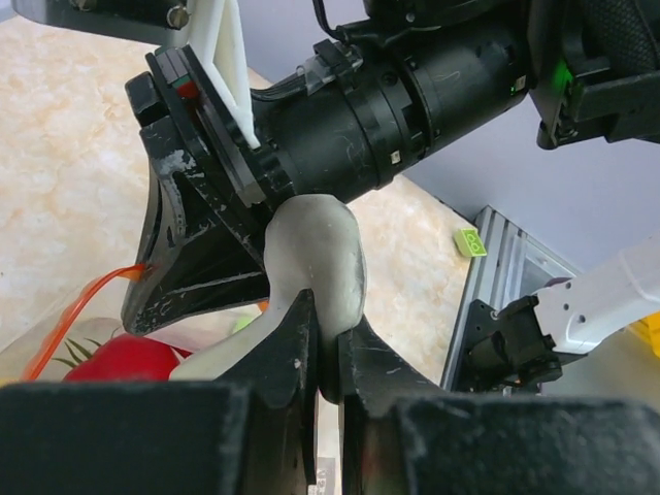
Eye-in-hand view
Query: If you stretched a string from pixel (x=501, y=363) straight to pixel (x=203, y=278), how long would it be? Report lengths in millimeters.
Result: Roughly 438 mm
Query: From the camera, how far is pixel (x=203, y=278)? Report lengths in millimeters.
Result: Roughly 197 mm
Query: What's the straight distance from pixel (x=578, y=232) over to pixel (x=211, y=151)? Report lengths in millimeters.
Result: Roughly 779 mm
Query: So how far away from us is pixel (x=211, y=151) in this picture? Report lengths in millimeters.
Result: Roughly 141 mm
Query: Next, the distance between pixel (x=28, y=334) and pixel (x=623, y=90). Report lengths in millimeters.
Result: Roughly 458 mm
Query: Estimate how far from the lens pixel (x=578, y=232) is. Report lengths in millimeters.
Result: Roughly 766 mm
